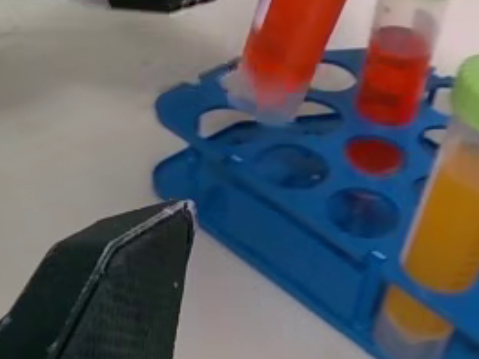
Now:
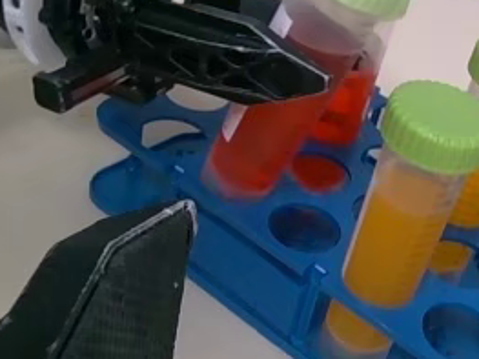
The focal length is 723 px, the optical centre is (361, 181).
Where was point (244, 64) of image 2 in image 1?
moved
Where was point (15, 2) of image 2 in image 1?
moved
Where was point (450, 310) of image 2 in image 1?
out of view
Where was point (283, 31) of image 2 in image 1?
moved
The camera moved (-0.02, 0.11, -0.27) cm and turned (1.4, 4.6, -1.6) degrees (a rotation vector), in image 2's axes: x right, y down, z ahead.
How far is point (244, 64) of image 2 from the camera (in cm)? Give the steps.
In image 1: it moved, so can't triangulate
Depth by eye ≈ 23.0 cm
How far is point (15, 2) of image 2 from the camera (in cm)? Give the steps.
In image 1: it moved, so can't triangulate
Depth by eye ≈ 25.1 cm
